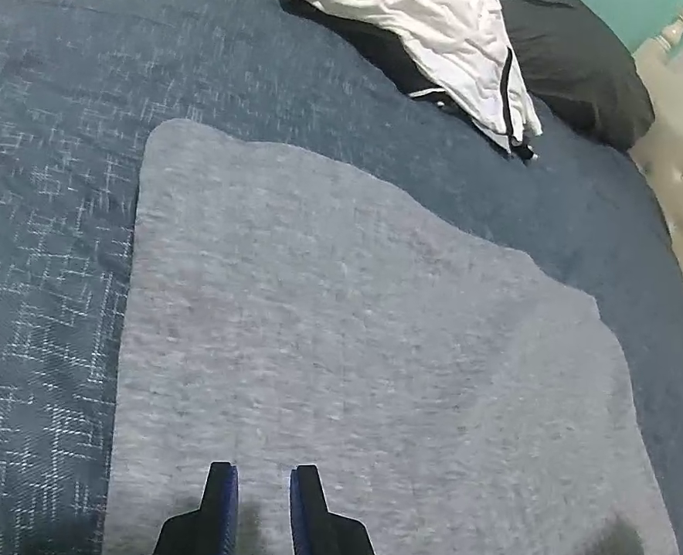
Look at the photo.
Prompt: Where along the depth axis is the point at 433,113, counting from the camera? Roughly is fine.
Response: That's 58 cm.

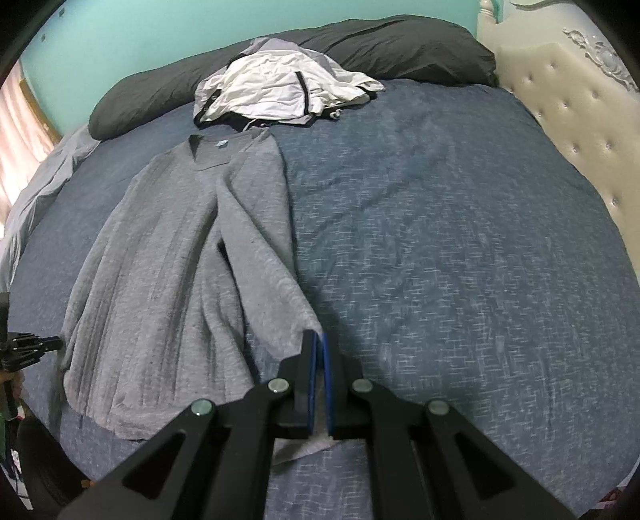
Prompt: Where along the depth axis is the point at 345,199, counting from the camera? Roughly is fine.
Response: That's 34 cm.

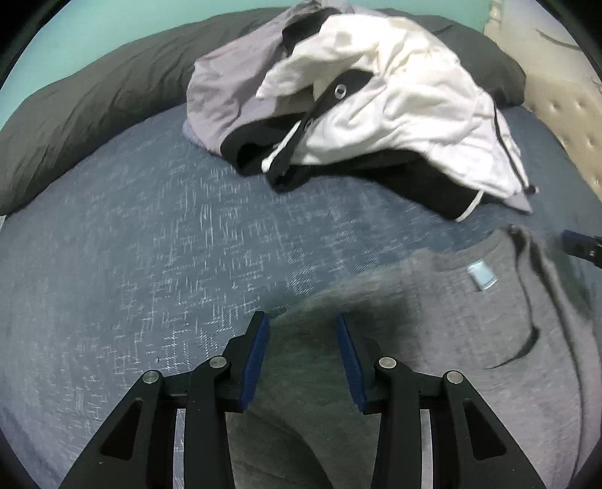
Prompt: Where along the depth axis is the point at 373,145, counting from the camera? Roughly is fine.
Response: That's 18 cm.

